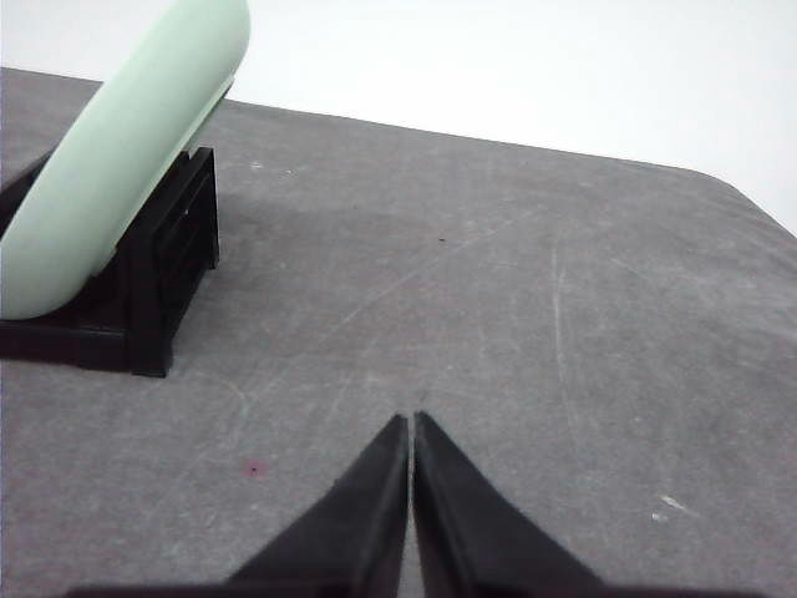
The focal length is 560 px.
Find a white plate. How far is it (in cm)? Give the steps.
Position in the image: (145, 115)
Edge pixels: (74, 124), (157, 182)
Span in the image = sqrt((157 - 74)^2 + (182 - 124)^2) = 101 px
Real span: about 3.9 cm
Depth = focal length * real span / span in the image = 560 * 3.9 / 101 = 21.6 cm
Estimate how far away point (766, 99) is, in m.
0.66
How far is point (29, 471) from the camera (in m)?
0.23
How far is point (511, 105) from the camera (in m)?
0.68
